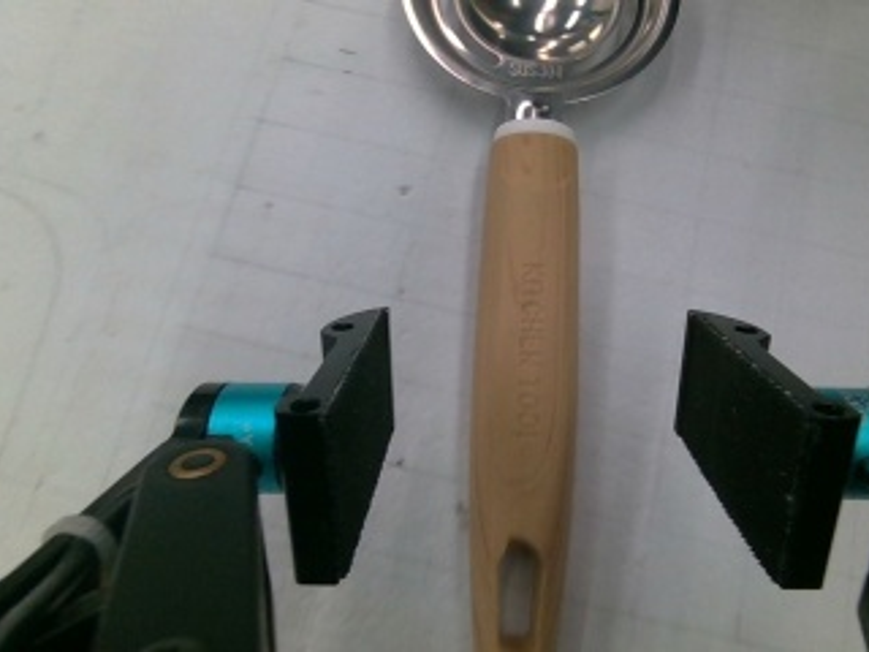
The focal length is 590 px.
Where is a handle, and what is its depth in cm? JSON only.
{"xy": [525, 308], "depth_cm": 13.0}
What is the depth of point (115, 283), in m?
0.15
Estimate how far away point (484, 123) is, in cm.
16.2
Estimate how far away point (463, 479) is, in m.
0.14
